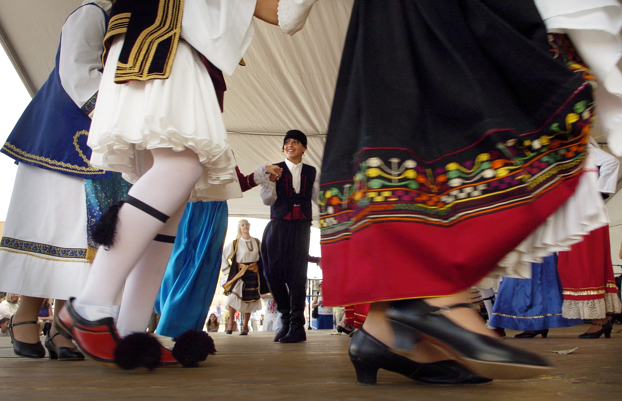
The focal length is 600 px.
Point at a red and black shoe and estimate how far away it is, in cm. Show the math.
Position in the image: (89, 334)
Edge pixels: (60, 311), (119, 367)
Apparent size = √((119 - 60)² + (367 - 311)²) = 81 px
Physical size ≈ 17.1 cm
Distance = focal length · physical size / apparent size = 600 · 17.1 / 81 = 126.7 cm
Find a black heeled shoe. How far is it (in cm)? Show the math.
Position in the image: (465, 341)
Edge pixels: (390, 307), (542, 373)
Apparent size = √((542 - 390)² + (373 - 307)²) = 166 px
Physical size ≈ 26.4 cm
Distance = focal length · physical size / apparent size = 600 · 26.4 / 166 = 95.4 cm
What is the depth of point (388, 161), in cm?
110.1
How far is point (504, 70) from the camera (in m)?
1.156
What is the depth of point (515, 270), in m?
1.178
